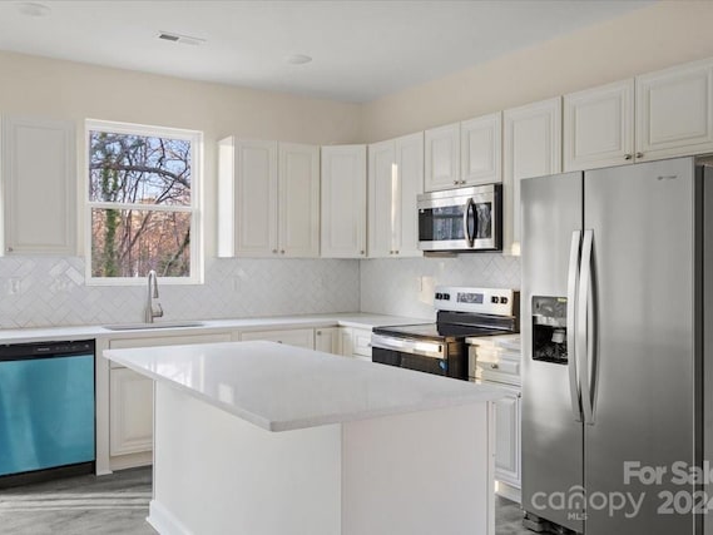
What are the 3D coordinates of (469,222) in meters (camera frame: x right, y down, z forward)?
(0.71, -0.28, 4.36)

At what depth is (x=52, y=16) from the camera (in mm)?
3829

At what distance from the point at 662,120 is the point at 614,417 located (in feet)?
4.67

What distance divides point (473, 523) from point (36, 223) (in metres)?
3.33

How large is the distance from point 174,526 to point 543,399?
1846 millimetres

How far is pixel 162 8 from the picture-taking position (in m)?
3.72

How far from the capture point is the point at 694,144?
10.4 feet

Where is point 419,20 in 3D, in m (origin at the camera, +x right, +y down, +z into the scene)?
(0.36, -1.40, 3.94)

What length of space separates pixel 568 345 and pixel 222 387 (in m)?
1.67

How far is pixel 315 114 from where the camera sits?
5.78 meters

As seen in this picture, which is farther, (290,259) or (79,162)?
(290,259)

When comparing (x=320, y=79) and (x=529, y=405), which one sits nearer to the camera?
(x=529, y=405)

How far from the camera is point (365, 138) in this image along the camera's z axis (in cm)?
598

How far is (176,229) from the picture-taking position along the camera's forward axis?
17.2 ft

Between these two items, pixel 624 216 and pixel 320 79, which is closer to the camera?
pixel 624 216

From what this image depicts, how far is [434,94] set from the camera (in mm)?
5223

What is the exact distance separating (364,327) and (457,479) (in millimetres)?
2609

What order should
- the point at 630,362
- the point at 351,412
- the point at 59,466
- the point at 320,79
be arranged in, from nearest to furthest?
the point at 351,412 → the point at 630,362 → the point at 59,466 → the point at 320,79

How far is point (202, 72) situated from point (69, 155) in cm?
114

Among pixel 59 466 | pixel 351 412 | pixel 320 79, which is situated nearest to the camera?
pixel 351 412

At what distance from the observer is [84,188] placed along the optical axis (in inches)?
188

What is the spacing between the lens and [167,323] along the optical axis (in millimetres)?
5023

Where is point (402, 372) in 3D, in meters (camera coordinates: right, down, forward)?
(0.18, 0.40, 2.65)
